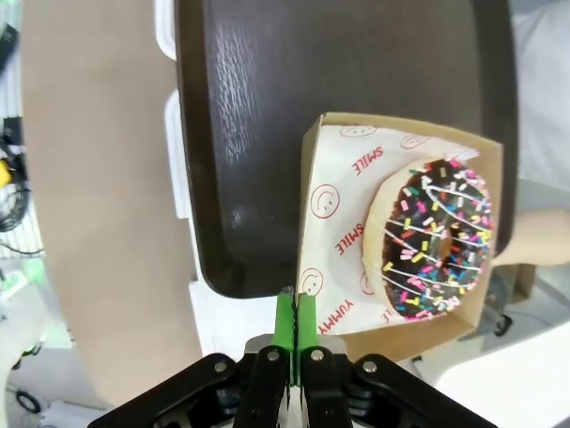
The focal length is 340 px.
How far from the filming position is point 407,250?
0.545 ft

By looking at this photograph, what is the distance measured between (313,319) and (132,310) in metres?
0.471

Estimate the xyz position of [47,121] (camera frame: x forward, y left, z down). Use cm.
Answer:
(41.5, 35.8, -14.3)

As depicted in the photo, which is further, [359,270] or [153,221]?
[153,221]

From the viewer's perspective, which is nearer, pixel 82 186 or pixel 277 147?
pixel 277 147

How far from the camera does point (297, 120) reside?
0.272 meters

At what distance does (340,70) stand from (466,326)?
22.8 centimetres

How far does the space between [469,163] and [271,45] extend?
0.178 m

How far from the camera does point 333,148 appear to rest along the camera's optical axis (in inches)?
6.51

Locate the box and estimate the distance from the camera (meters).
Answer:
(341, 178), 0.169 meters

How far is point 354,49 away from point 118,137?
34.3 cm

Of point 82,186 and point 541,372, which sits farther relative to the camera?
point 541,372

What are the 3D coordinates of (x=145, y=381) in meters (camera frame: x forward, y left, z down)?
(0.550, 0.263, 0.314)

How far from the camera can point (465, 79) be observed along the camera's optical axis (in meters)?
0.278

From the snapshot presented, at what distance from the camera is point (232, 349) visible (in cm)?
54.1

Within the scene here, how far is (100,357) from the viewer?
528 millimetres

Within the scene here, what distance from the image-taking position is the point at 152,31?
403 mm

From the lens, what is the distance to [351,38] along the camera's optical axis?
263 mm
